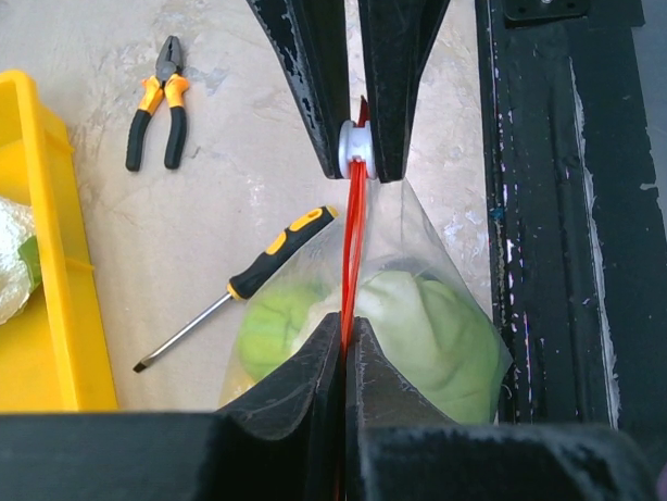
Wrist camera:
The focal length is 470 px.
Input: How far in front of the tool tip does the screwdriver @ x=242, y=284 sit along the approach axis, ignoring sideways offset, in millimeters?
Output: 139
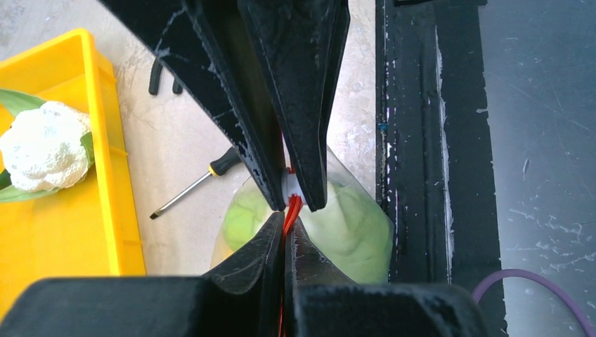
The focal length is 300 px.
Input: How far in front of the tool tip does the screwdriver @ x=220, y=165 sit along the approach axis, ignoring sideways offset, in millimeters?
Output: 169
